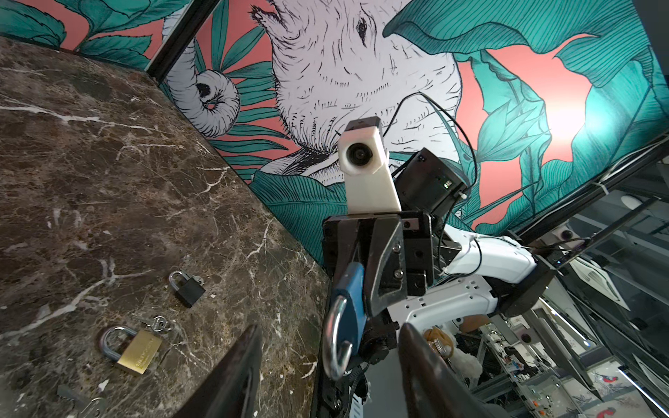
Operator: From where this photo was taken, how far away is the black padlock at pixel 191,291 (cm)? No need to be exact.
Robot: About 33 cm from the camera.
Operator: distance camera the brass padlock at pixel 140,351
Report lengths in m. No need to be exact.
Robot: I'd estimate 0.25 m.
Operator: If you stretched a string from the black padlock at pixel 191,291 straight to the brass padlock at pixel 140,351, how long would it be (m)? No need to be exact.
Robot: Just about 0.09 m.
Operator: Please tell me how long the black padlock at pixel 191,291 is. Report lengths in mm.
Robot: Estimated 53 mm.
